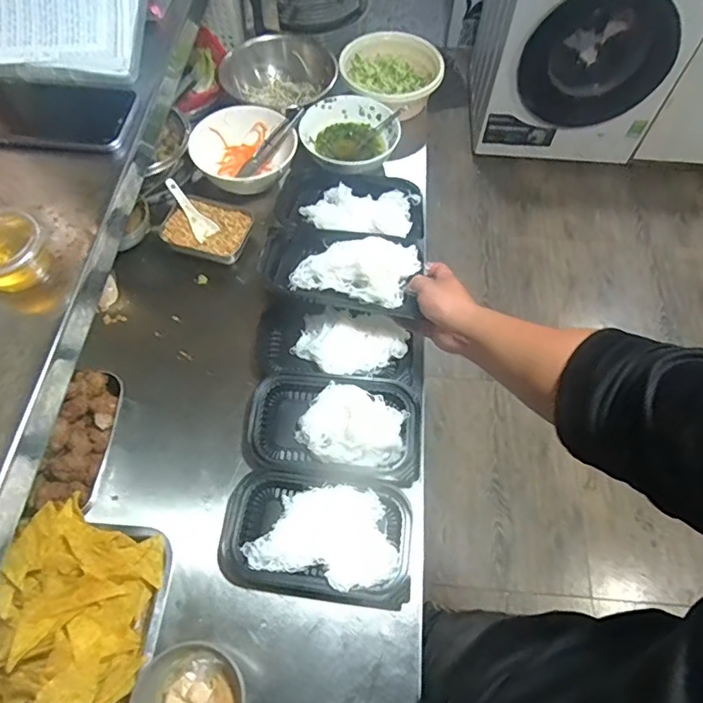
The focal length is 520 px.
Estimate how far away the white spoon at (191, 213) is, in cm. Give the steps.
Opposite edges: (164, 182), (215, 234)
Physical size parallel to the image plane ≈ 11.8 cm
Apparent size = √((215 − 164)² + (234 − 182)²) = 73 px
Depth = focal length × physical size ÷ apparent size = 520 × 11.8 ÷ 73 = 84.1 cm
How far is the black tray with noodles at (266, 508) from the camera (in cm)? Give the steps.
Opposite edges: (223, 523), (410, 549)
Physical size parallel to the image plane ≈ 23.2 cm
Apparent size = √((410 − 223)² + (549 − 523)²) = 189 px
Depth = focal length × physical size ÷ apparent size = 520 × 23.2 ÷ 189 = 63.8 cm
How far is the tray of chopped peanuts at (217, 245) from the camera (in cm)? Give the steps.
Opposite edges: (166, 218), (247, 240)
Physical size parallel to the image plane ≈ 13.8 cm
Apparent size = √((247 − 166)² + (240 − 218)²) = 84 px
Depth = focal length × physical size ÷ apparent size = 520 × 13.8 ÷ 84 = 85.4 cm
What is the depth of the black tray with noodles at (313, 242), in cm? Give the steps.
Opposite edges: (259, 267), (414, 297)
Physical size parallel to the image plane ≈ 21.8 cm
Apparent size = √((414 − 259)² + (297 − 267)²) = 158 px
Depth = focal length × physical size ÷ apparent size = 520 × 21.8 ÷ 158 = 71.7 cm
